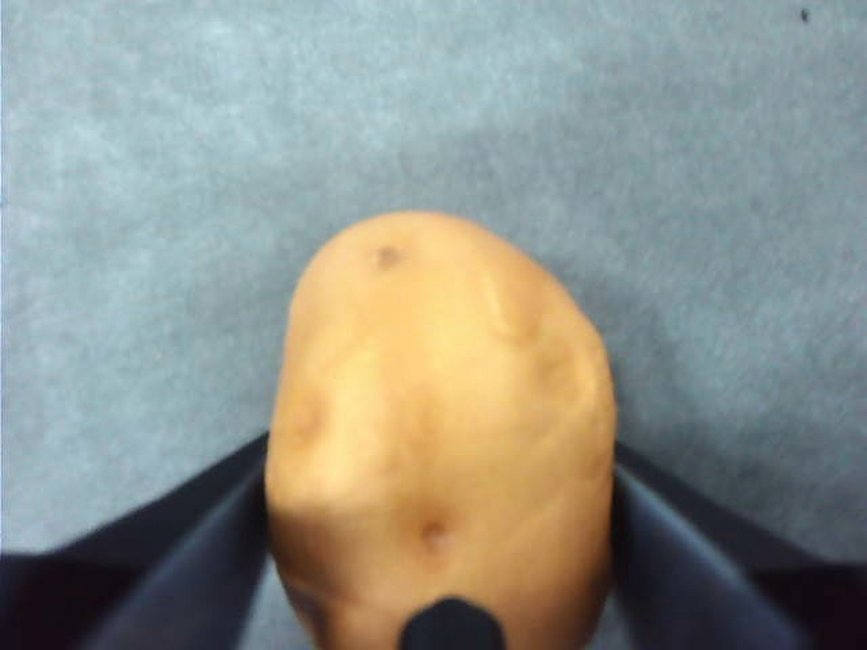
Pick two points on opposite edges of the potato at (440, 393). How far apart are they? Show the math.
True size ≈ 6.0 cm
Edges: (440, 214), (440, 601)
Apparent size = 601 - 214 = 387 px
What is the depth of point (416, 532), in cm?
8.0
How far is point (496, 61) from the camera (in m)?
0.166
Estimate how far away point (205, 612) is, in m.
0.090
